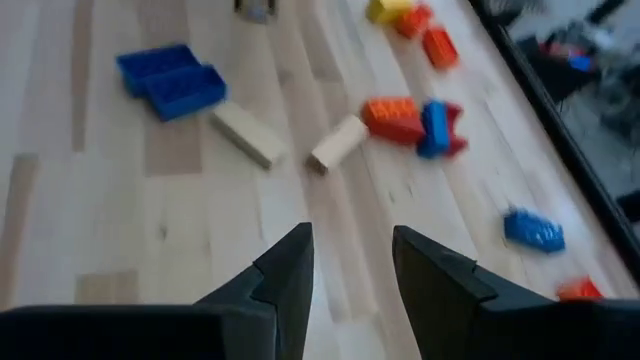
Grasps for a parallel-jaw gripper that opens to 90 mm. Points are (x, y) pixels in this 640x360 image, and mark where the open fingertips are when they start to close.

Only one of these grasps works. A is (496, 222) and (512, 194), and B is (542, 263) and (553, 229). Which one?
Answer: B

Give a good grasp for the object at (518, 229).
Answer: [[518, 200], [544, 272]]

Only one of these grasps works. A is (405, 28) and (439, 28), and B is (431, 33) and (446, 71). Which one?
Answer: B

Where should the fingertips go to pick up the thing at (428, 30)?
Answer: [[425, 63], [460, 63]]

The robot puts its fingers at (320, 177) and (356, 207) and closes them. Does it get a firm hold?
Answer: No

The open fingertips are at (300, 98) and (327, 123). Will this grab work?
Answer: No

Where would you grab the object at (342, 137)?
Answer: [[321, 132], [353, 160]]

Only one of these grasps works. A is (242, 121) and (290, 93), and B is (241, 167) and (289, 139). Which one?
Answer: B

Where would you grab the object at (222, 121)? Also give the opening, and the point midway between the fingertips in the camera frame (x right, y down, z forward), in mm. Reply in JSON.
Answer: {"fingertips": [[231, 151], [265, 124]], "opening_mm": 48, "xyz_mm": [-74, -41, 313]}

